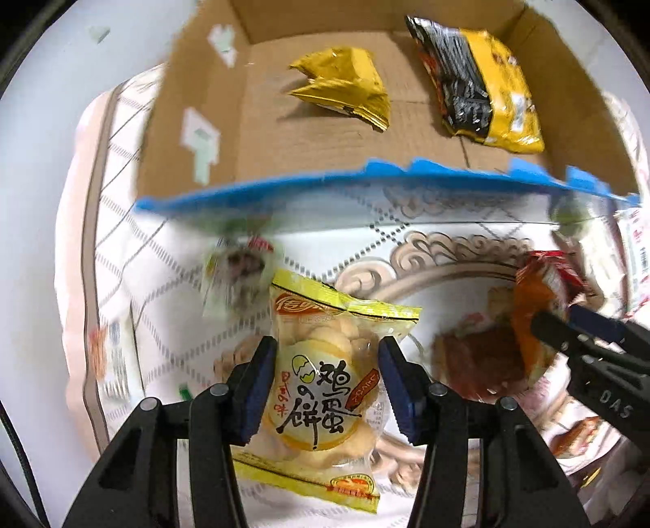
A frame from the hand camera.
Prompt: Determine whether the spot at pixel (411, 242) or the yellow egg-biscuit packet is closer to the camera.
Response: yellow egg-biscuit packet

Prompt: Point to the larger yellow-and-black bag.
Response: (479, 85)

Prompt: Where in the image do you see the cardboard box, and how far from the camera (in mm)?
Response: (195, 122), 132 millimetres

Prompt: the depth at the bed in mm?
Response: not in the image

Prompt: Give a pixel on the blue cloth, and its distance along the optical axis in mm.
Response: not visible

